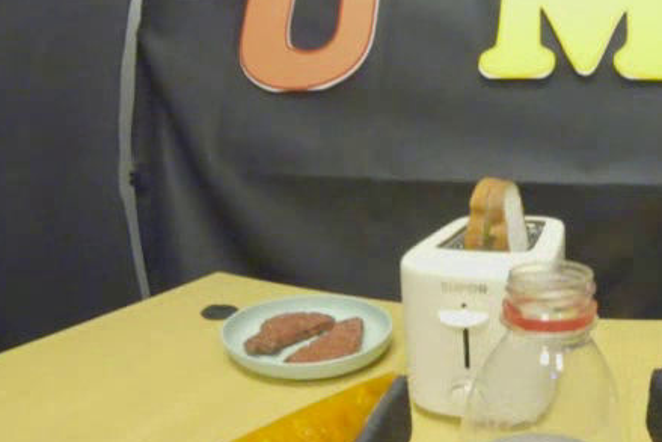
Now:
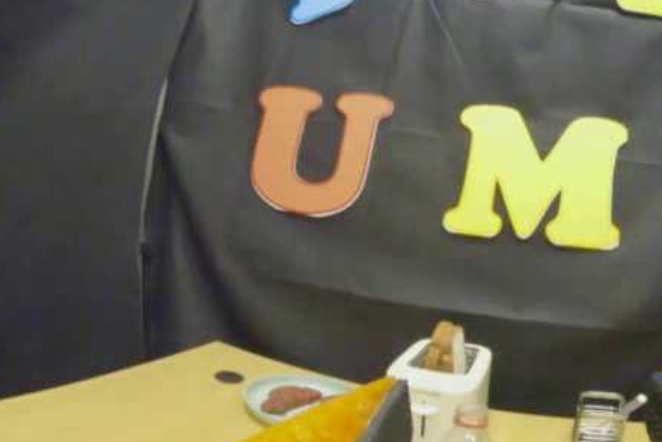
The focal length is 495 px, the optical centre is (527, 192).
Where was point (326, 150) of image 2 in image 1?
[325, 10]
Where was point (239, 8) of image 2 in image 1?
out of view
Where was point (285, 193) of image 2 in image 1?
[281, 70]
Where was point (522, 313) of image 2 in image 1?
[596, 174]
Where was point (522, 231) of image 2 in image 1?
[583, 66]
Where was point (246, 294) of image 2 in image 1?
[246, 205]
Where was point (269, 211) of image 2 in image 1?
[263, 96]
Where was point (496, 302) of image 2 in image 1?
[560, 162]
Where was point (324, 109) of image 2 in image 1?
out of view
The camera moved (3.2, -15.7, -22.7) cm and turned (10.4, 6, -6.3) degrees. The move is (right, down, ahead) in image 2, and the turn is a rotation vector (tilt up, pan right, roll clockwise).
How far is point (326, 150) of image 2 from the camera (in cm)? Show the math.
In image 1: (325, 10)
Lens distortion: too large to triangulate
Depth ≈ 100.1 cm
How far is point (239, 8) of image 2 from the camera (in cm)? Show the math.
In image 1: out of view, so can't triangulate
Depth ≈ 106.9 cm
